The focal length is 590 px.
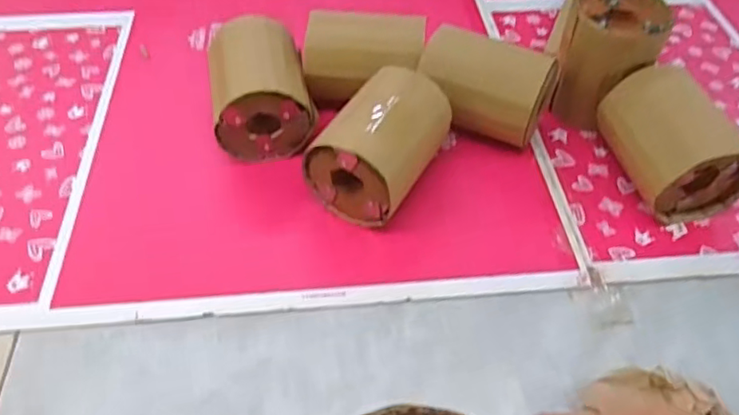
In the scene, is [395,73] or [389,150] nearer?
[389,150]

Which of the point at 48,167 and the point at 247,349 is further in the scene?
the point at 48,167

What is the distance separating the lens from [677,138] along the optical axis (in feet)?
1.493

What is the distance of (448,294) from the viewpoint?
45.6 cm

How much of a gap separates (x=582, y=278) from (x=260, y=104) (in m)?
0.298

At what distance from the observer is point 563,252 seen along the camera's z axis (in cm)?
48.5

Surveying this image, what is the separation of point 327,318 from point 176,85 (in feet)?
1.063

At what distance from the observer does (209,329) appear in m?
0.432

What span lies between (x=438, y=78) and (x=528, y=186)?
12.6 centimetres

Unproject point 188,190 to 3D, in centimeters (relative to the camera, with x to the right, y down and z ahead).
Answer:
(-16.3, -1.5, 53.3)

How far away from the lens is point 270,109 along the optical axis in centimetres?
49.9

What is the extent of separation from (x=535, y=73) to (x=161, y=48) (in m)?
0.409

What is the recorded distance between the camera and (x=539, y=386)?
0.413 metres

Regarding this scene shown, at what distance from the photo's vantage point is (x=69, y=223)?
50.0 centimetres

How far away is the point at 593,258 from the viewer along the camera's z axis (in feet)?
1.579

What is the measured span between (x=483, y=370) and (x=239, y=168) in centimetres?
28.6

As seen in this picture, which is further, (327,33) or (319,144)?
(327,33)

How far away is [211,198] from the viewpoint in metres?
0.532

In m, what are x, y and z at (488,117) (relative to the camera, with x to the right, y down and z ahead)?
(0.106, -0.080, 0.526)

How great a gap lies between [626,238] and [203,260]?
35.6cm

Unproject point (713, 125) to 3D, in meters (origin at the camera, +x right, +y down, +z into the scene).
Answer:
(0.269, -0.064, 0.462)

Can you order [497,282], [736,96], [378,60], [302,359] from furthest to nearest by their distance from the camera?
[736,96] → [378,60] → [497,282] → [302,359]

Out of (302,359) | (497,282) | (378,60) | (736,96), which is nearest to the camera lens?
(302,359)
